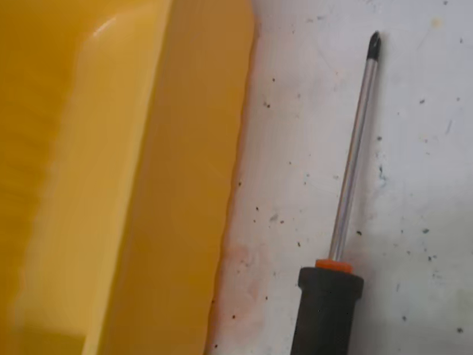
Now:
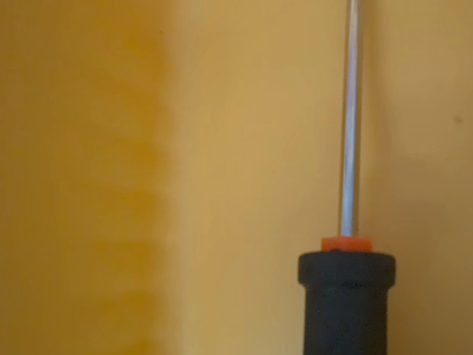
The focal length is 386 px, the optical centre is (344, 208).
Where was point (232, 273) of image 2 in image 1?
[80, 163]
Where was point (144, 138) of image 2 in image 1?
[50, 88]
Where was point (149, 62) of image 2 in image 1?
[61, 52]
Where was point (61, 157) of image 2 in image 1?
out of view
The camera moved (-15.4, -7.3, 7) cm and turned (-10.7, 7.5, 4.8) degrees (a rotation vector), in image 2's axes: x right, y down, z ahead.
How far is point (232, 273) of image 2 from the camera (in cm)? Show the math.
In image 1: (80, 163)
Lens distortion: small
Corrected for the turn = (80, 163) rotated by (10.7, -7.5, -4.8) degrees = (-21, 106)
Disparity in x = -21 - 232 = -253 px
Pixels from centre = -21 - 344 = -365 px
Depth = (focal length * move right - pixels from centre * move ahead) / disparity = (386 * (-15.4) - (-365) * 7) / (-253) = (-5944.4 - (-2555)) / (-253) = -3389.4 / (-253) = 13.4 cm
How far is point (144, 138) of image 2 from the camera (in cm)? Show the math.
In image 1: (50, 88)
Lens distortion: small, but non-square pixels can throw off triangulation
Estimated depth ≈ 13.0 cm
